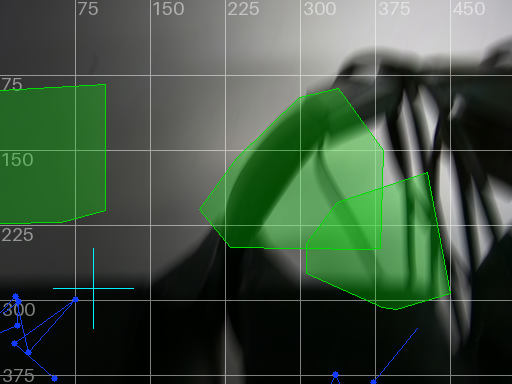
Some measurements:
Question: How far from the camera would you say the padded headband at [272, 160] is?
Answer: In camera coordinates, the padded headband at [272, 160] has a depth of 3.9 inches.

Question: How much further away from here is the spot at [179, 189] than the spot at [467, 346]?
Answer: The range offset of the spot at [179, 189] beyond the spot at [467, 346] is 5.2 inches.

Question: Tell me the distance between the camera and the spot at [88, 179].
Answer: The distance between the lens and the spot at [88, 179] is 10.8 inches.

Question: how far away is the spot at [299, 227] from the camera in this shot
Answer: The range from the camera to the spot at [299, 227] is 11.8 inches.

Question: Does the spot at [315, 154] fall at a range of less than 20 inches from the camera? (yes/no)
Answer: yes

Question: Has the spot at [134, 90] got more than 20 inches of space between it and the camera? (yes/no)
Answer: no

